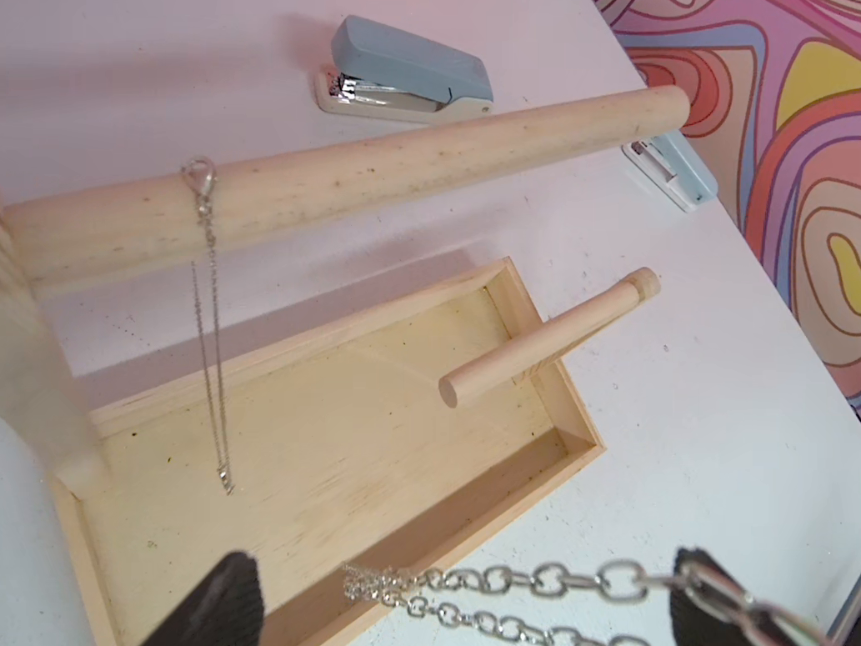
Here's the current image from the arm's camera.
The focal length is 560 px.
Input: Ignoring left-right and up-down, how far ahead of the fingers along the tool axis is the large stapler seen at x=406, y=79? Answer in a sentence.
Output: Depth-wise, along the approach, the large stapler seen at x=406, y=79 lies in front of the fingers by 400 mm.
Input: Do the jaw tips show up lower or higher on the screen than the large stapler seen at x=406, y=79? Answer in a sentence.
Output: The jaw tips are lower in the image.
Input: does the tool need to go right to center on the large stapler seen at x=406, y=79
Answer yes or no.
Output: no
